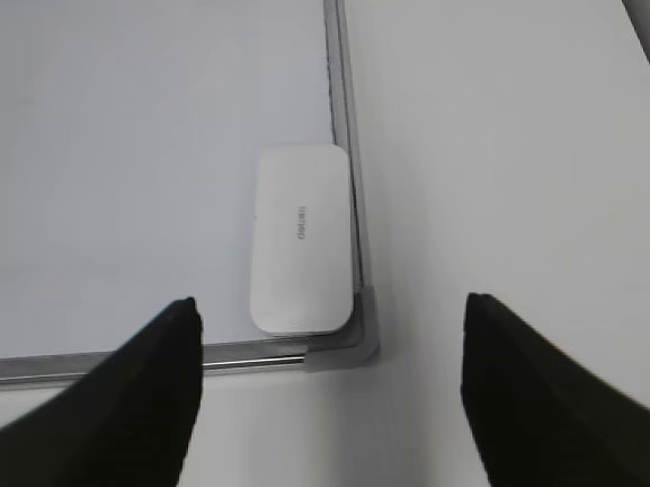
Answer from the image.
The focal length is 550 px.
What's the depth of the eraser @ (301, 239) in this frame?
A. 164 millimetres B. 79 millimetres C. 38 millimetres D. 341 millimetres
D.
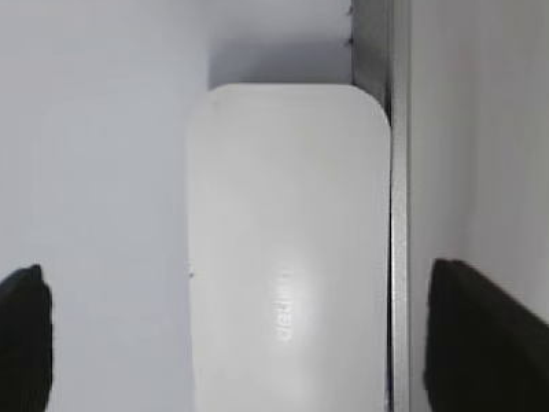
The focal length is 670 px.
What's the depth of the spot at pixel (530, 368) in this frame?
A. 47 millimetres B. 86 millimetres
B.
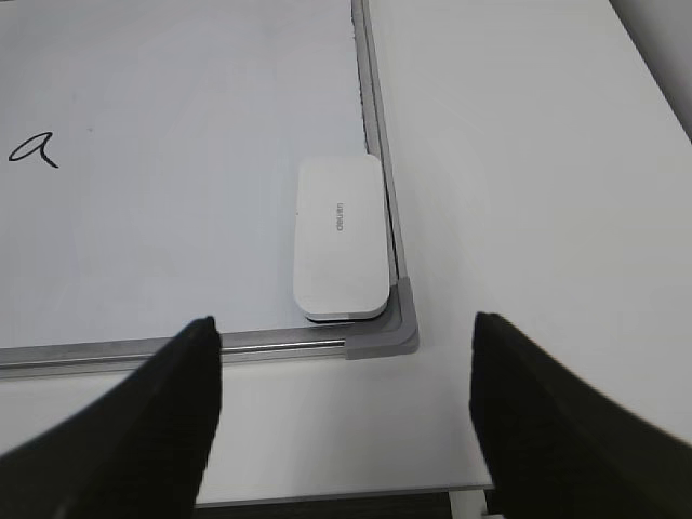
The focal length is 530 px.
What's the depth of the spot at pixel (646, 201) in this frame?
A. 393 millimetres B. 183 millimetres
A.
